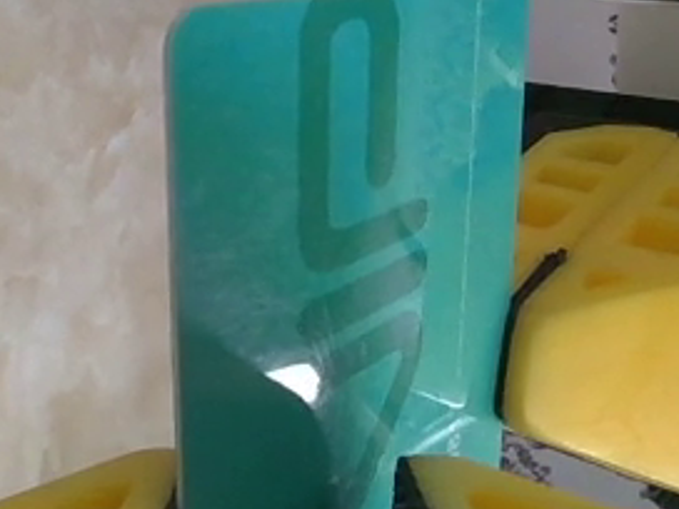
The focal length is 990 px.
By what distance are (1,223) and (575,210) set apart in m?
0.237

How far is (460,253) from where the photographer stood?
0.349ft

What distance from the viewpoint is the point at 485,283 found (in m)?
0.114

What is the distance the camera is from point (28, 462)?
0.342 meters

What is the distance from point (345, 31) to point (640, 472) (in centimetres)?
7.4

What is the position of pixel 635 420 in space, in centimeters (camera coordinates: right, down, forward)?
(3.6, 2.0, 12.4)

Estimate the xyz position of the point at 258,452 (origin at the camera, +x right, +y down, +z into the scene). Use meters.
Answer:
(-0.007, 0.016, 0.085)

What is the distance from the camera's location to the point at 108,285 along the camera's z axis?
0.389m

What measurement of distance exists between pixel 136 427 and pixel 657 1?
29.0 centimetres

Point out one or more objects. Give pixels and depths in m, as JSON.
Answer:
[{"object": "teal card", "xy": [335, 258], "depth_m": 0.087}]

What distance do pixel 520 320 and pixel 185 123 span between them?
0.208ft

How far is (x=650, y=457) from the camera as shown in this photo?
0.126 m

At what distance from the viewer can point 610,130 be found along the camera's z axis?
165 mm

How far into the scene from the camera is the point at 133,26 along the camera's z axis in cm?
40.4

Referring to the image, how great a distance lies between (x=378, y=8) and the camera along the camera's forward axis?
0.084m

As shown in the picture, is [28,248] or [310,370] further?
[28,248]

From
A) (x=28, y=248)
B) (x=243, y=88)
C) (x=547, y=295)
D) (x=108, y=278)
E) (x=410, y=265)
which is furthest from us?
(x=108, y=278)

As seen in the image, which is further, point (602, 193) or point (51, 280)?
point (51, 280)
